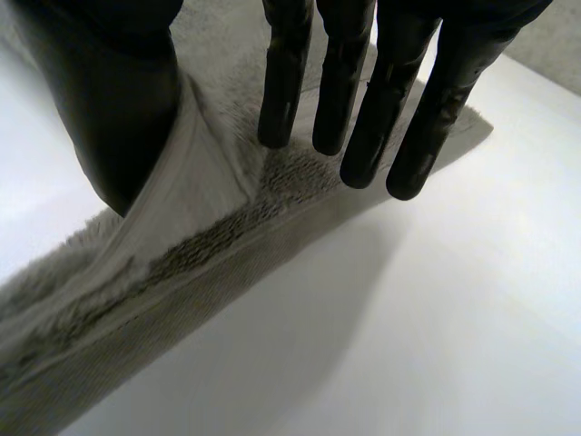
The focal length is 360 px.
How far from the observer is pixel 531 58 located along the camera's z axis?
0.566 m

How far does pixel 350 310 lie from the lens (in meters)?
0.166

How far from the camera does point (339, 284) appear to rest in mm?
173
